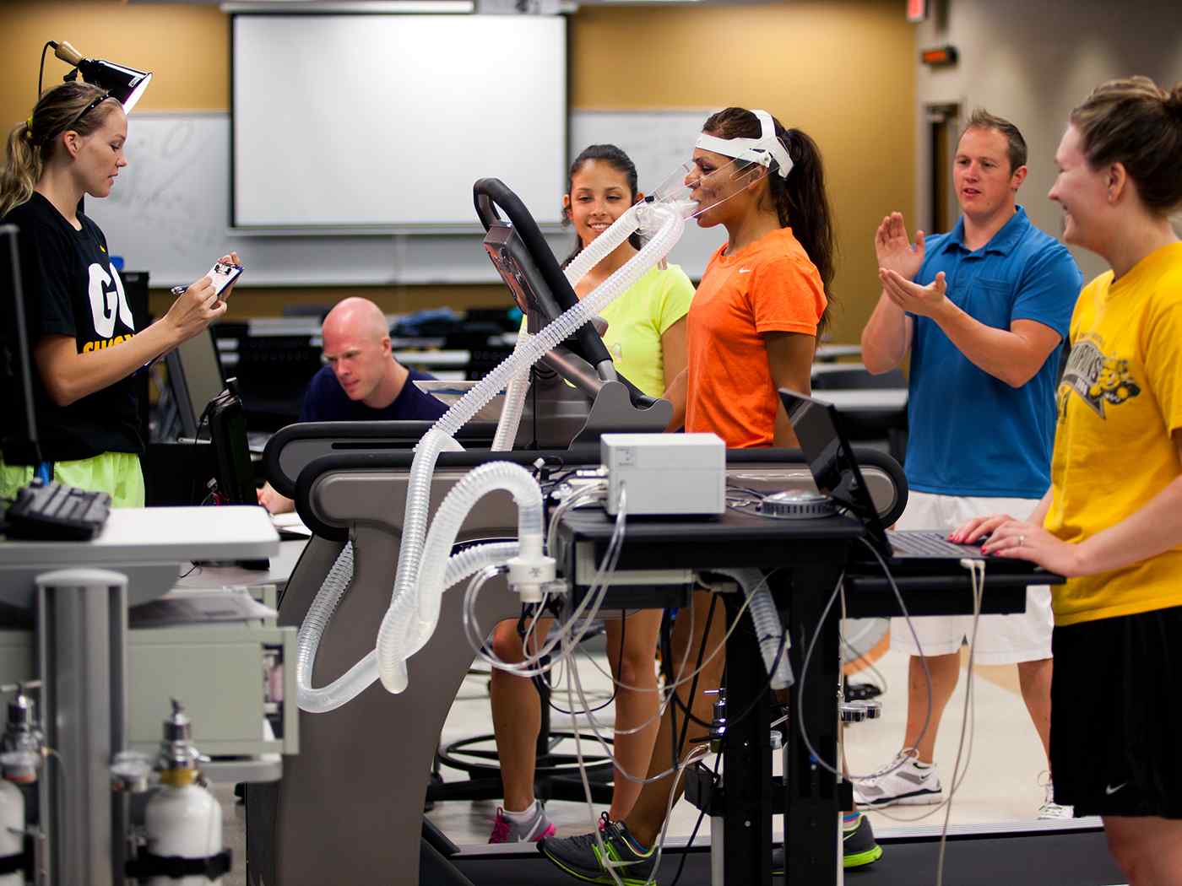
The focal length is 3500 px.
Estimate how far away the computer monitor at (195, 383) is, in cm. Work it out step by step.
Edge pixels: (175, 349), (197, 436)
Real size ≈ 18.8 cm
Apparent size = √((197 − 175)² + (436 − 349)²) = 90 px
Depth = focal length × real size / apparent size = 3500 × 18.8 / 90 = 731.1 cm
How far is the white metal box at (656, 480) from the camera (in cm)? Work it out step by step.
Edge pixels: (601, 461), (726, 461)
Real size ≈ 18.7 cm
Apparent size = 726 − 601 = 125 px
Depth = focal length × real size / apparent size = 3500 × 18.7 / 125 = 523.6 cm
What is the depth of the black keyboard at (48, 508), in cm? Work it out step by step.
Edge pixels: (0, 510), (110, 510)
Real size ≈ 16.3 cm
Apparent size = 110 − 0 = 110 px
Depth = focal length × real size / apparent size = 3500 × 16.3 / 110 = 518.6 cm
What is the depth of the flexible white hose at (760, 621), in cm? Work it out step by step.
Edge pixels: (734, 568), (793, 683)
Real size ≈ 19.8 cm
Apparent size = √((793 − 734)² + (683 − 568)²) = 129 px
Depth = focal length × real size / apparent size = 3500 × 19.8 / 129 = 537.2 cm
